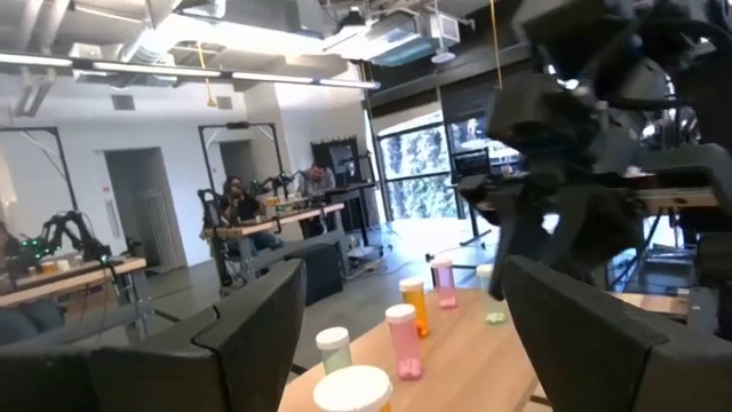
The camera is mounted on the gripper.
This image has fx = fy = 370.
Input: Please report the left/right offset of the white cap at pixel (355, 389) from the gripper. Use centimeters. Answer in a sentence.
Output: Measured left/right from the fingertips, the white cap at pixel (355, 389) sits 1.9 cm to the left.
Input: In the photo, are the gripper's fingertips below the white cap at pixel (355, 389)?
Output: No.
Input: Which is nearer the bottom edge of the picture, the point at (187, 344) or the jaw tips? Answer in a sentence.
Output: The point at (187, 344) is closer to the bottom edge than the jaw tips.
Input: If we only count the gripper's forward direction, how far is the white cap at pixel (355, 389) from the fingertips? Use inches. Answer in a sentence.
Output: Counting only the direction the gripper points, the white cap at pixel (355, 389) is ahead of the jaw tips by 2.8 in.
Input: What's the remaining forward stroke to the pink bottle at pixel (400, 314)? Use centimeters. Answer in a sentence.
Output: Along the tool axis, the pink bottle at pixel (400, 314) sits beyond the tool tip by 18.3 cm.
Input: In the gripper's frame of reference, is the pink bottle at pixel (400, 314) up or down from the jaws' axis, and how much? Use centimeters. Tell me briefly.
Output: Move the gripper 14.6 cm down.
